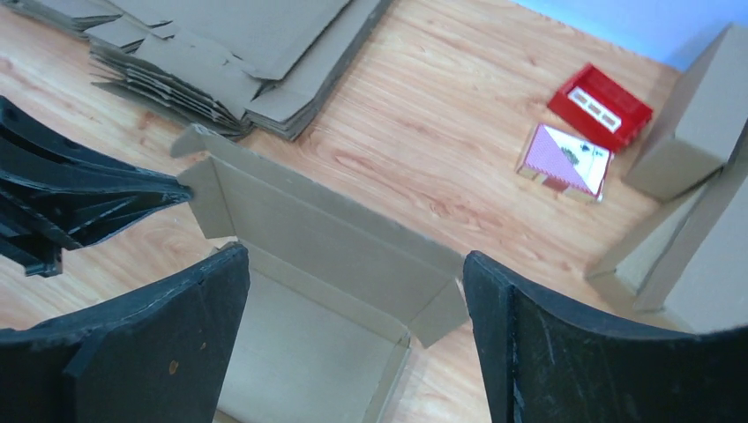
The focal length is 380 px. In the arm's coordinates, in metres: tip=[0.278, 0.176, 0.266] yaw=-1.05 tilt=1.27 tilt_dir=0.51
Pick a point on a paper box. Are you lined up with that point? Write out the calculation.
Paper box: pixel (564, 162)
Where the gripper would land if lowered straight down: (359, 321)
Gap right in the image ~ 0.232 m
Gap up in the image ~ 0.172 m
Image right, in the arm's axes = (cos(yaw), sin(yaw)) = (cos(-1.05), sin(-1.05)) = (0.498, -0.867)
Image up, in the arm's axes = (-sin(yaw), cos(yaw)) = (0.867, 0.498)
Move = gap right * image right + gap up * image up = 0.232 * (0.498, -0.867) + 0.172 * (0.867, 0.498) = (0.265, -0.115) m
Goal = tip + move = (0.278, 0.176) + (0.265, -0.115) = (0.543, 0.061) m
Length of the move = sqrt(0.265**2 + (-0.115)**2) = 0.289 m
Lined up (within 0.02 m)? 0.289 >= 0.02, so no
